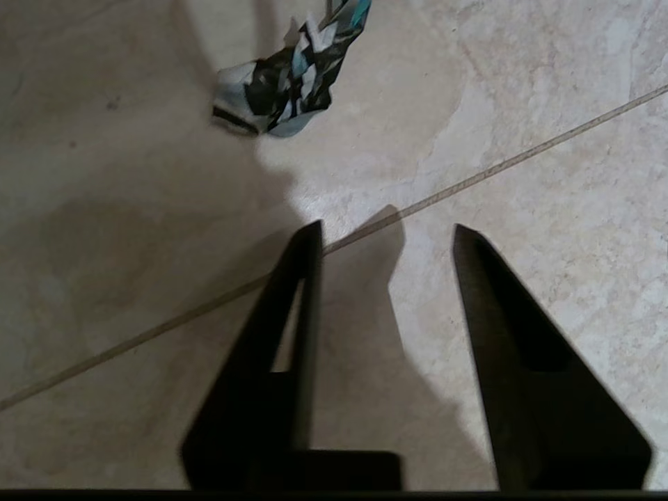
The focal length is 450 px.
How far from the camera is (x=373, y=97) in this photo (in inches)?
5.31

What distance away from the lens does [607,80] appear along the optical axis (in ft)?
0.491

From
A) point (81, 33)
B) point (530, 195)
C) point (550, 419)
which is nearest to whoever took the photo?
point (550, 419)

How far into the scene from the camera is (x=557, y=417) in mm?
68

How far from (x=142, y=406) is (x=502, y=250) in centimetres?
12.3

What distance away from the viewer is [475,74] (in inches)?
5.47

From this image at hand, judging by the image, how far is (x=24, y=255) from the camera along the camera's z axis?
121mm

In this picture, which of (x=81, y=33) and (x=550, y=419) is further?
(x=81, y=33)

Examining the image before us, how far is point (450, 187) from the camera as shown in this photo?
144mm

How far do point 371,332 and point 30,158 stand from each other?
106 millimetres

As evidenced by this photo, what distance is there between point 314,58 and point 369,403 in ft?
0.345

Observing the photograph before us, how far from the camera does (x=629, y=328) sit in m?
0.166

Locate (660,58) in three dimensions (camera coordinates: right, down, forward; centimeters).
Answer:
(11.7, -6.9, 15.6)

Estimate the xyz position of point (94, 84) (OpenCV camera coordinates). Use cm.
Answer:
(-6.3, -4.3, 12.0)

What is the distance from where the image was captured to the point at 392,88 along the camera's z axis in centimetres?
13.5

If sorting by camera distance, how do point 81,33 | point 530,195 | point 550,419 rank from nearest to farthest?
point 550,419
point 81,33
point 530,195

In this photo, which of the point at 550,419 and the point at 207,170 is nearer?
the point at 550,419

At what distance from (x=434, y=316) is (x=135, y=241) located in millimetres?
95

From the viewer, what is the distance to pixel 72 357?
0.127 meters

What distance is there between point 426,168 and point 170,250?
81 mm

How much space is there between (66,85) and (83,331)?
0.216 ft

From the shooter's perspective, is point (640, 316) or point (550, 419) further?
point (640, 316)

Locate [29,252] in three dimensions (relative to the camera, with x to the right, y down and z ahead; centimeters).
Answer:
(-8.1, 0.0, 12.1)
